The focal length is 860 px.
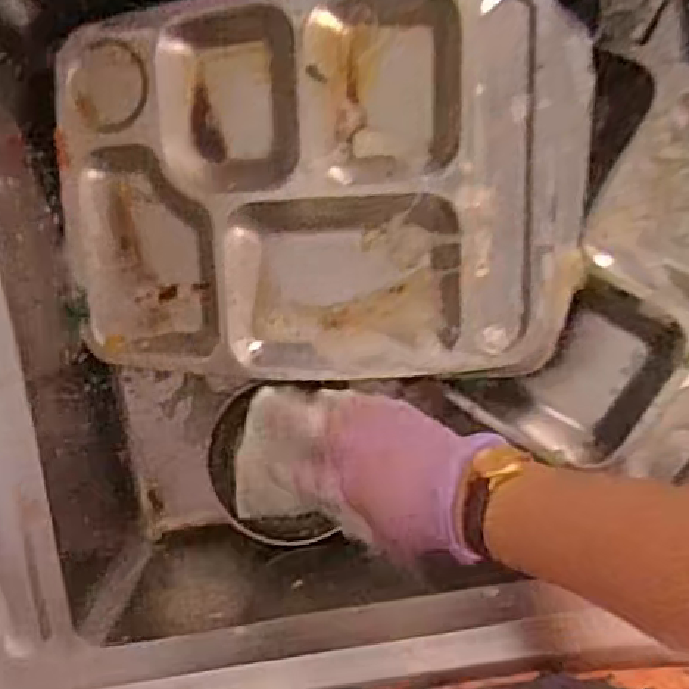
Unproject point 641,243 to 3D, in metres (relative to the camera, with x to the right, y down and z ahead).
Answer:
(0.190, -0.063, 0.589)

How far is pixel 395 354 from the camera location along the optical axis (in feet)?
1.904

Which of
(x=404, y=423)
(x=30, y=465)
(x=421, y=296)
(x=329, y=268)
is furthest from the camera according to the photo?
(x=329, y=268)

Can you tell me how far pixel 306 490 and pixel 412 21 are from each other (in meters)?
0.302

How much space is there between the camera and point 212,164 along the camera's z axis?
2.005 ft

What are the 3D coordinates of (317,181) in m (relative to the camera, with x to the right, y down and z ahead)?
(-0.019, -0.106, 0.581)

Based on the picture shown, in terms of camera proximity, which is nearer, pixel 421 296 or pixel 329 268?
pixel 421 296

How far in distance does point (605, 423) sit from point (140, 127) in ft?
1.228

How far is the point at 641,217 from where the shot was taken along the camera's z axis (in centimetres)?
58.7

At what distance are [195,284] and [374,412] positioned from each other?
0.187 m

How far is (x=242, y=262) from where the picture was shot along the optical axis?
24.04 inches

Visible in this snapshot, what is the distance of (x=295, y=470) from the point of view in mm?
539

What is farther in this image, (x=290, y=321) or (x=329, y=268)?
(x=329, y=268)

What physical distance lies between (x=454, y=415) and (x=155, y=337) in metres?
0.233

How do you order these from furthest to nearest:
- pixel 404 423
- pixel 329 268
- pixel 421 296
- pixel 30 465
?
1. pixel 329 268
2. pixel 421 296
3. pixel 404 423
4. pixel 30 465

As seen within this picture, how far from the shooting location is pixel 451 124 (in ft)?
1.863

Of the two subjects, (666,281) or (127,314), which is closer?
(666,281)

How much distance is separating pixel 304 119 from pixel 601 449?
29.1 cm

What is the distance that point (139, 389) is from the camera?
2.230ft

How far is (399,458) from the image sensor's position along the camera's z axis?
0.516m

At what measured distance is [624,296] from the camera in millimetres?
575

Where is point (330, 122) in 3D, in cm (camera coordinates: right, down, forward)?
(-1.1, -14.4, 58.4)

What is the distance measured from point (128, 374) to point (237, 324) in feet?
0.394
